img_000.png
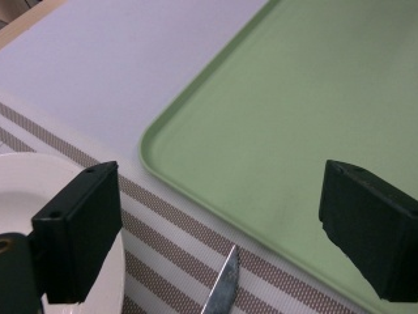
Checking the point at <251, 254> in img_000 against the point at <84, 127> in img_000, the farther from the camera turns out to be the point at <84, 127> in img_000.
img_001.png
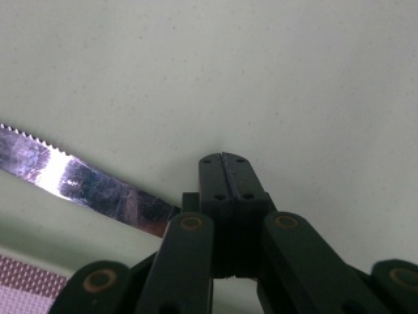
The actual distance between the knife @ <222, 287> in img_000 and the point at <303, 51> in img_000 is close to 24 centimetres.
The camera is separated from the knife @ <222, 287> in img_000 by 18 centimetres.
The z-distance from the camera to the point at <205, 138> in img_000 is 25 centimetres.
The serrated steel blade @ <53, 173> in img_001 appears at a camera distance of 11 centimetres.
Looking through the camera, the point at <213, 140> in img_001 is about 12 centimetres away.
